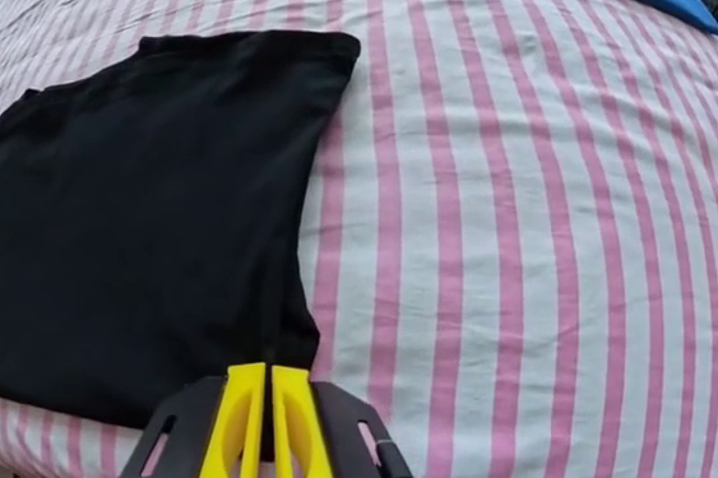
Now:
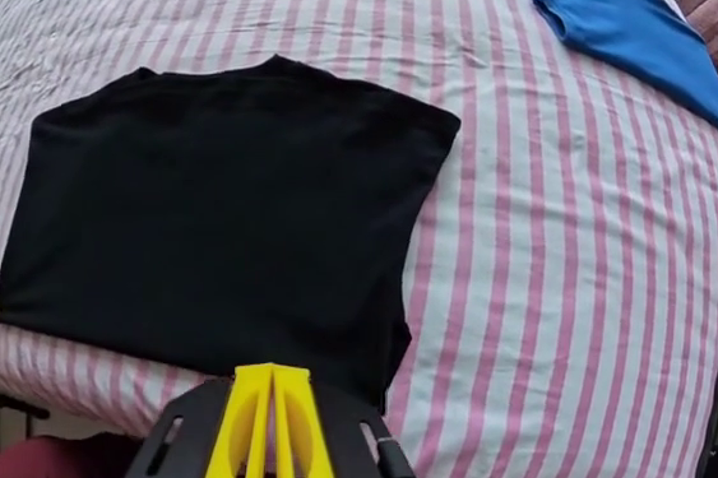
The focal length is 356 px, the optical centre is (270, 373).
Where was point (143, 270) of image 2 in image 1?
[17, 301]
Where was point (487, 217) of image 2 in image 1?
[417, 147]
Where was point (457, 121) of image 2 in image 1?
[355, 42]
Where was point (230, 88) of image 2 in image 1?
[102, 84]
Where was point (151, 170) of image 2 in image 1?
[29, 190]
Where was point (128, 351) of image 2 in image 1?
[7, 394]
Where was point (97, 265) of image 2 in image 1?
out of view
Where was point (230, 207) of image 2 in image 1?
[94, 210]
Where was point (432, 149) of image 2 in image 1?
[324, 79]
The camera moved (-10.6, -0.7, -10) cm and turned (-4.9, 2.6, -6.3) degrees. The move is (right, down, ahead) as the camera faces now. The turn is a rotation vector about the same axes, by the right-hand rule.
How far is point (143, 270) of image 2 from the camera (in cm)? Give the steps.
Same point in image 1: (17, 301)
Lens distortion: too large to triangulate
Estimated depth ≈ 37.1 cm
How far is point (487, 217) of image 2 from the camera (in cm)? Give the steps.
Same point in image 1: (417, 147)
Lens distortion: too large to triangulate
Estimated depth ≈ 29.9 cm
